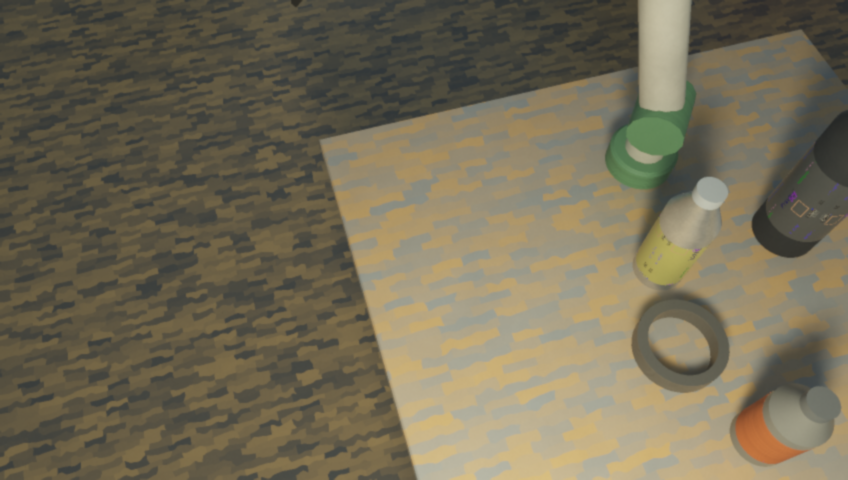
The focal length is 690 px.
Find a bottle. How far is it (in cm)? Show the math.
Pixel: (785, 424)
Opposite edges: (772, 391), (799, 453)
Size in pixels = sqrt((799 - 772)^2 + (453 - 391)^2) = 68 px
Physical size: about 6.0 cm
Distance = focal length * physical size / size in pixels = 690 * 6.0 / 68 = 60.9 cm
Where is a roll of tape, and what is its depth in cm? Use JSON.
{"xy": [702, 325], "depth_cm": 77.7}
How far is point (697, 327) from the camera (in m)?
0.787
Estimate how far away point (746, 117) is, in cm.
93.8
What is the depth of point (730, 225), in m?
0.855
